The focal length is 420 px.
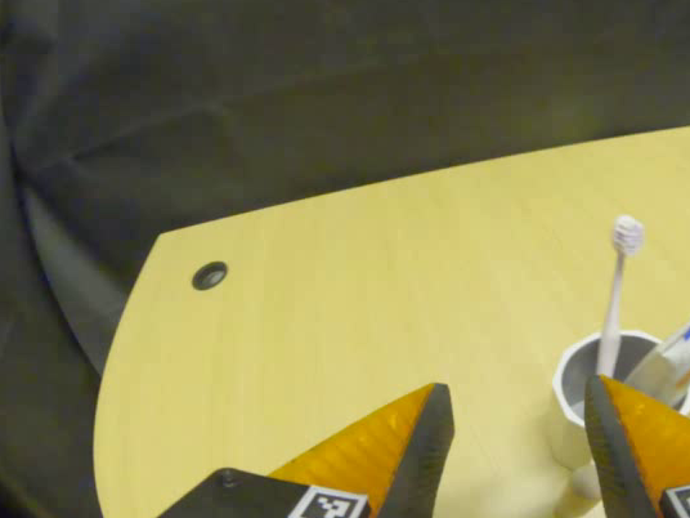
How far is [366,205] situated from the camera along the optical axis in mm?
586

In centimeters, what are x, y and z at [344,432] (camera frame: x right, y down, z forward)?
(-0.5, 6.1, 12.0)

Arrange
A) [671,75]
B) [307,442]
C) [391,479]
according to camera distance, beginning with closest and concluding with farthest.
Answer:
[391,479] → [307,442] → [671,75]

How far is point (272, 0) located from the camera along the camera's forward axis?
455mm

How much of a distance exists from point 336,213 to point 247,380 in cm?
30.3

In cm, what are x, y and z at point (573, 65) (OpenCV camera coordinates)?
(31.5, -33.0, 47.5)

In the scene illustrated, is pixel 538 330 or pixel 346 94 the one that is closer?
pixel 538 330

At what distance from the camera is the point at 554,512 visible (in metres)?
0.198

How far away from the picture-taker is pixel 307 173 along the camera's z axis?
634 mm

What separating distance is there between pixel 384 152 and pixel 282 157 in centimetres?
15.8

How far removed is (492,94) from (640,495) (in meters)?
0.591

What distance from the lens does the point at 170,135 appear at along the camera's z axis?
0.597m

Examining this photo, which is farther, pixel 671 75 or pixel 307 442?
pixel 671 75

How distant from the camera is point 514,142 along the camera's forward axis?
574mm

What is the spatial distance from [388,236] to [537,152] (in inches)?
11.90

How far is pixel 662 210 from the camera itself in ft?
1.289

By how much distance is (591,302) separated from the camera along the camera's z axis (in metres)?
0.331

